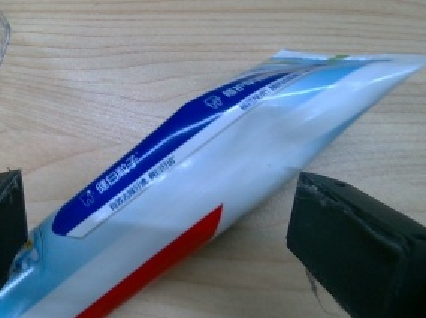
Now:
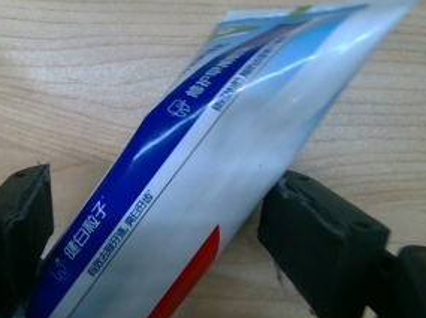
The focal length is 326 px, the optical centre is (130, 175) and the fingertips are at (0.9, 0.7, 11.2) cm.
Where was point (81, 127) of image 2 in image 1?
[114, 117]
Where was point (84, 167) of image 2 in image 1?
[115, 149]
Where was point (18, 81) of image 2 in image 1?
[63, 81]
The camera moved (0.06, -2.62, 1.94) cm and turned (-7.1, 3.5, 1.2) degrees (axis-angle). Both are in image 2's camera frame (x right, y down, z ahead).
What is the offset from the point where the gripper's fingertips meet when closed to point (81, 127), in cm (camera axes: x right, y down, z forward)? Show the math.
Match in image 1: (114, 117)
Lens distortion: small
With the camera's turn undone = (114, 117) rotated by (7.1, -3.5, -1.2) degrees = (91, 74)
Parallax in y = 74 - 127 = -53 px
Pixels from centre = 74 - 175 = -101 px
Depth = (focal length × move down - pixels from centre × move ahead) / parallax = (326 × (-2.62) - (-101) × 1.94) / (-53) = (-854.12 - (-195.94)) / (-53) = -658.18 / (-53) = 12.4 cm
Right of the camera = (x - centre x) × depth / focal length = (81 - 130) × 12.4 / 326 = -1.9 cm
Down from the camera = (y - centre y) × depth / focal length = (127 - 175) × 12.4 / 326 = -1.8 cm
Offset = (right, down, depth) - fingertips = (-1.9, -1.8, 12.4) - (0.9, 0.7, 11.2) = (-2.8, -2.5, 1.2) cm
Would closing now pinch that exact spot? no
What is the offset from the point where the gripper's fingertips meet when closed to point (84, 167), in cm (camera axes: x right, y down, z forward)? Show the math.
Match in image 1: (115, 149)
Lens distortion: small
With the camera's turn undone = (115, 149) rotated by (7.1, -3.5, -1.2) degrees = (94, 108)
Parallax in y = 108 - 167 = -59 px
Pixels from centre = 108 - 175 = -67 px
Depth = (focal length × move down - pixels from centre × move ahead) / parallax = (326 × (-2.62) - (-67) × 1.94) / (-59) = (-854.12 - (-129.98)) / (-59) = -724.14 / (-59) = 12.3 cm
Right of the camera = (x - centre x) × depth / focal length = (84 - 130) × 12.3 / 326 = -1.7 cm
Down from the camera = (y - centre y) × depth / focal length = (167 - 175) × 12.3 / 326 = -0.3 cm
Offset = (right, down, depth) - fingertips = (-1.7, -0.3, 12.3) - (0.9, 0.7, 11.2) = (-2.6, -1.0, 1.1) cm
Would closing now pinch that exact spot? maybe
